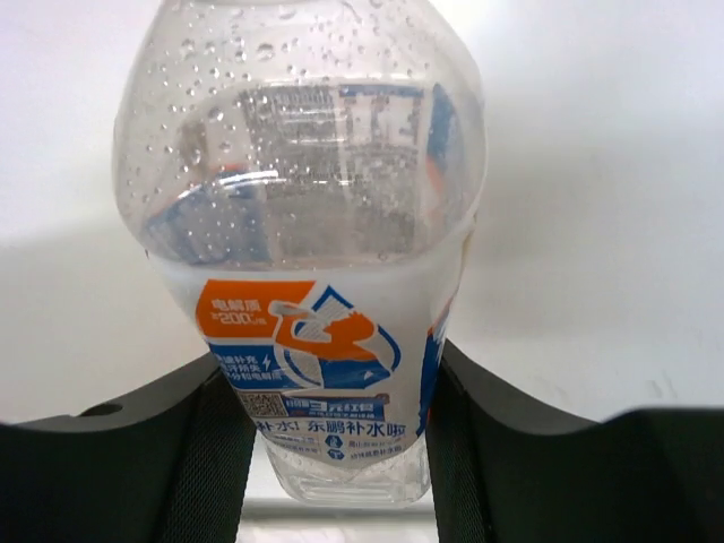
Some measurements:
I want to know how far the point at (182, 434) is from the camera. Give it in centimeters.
~7.9cm

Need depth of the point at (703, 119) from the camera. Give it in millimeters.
~267mm

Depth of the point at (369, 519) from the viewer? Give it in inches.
~19.6in

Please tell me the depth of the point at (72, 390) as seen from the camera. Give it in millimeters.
~523mm

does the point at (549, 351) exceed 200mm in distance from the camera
yes

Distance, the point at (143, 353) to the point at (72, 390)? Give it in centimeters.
~13.7cm

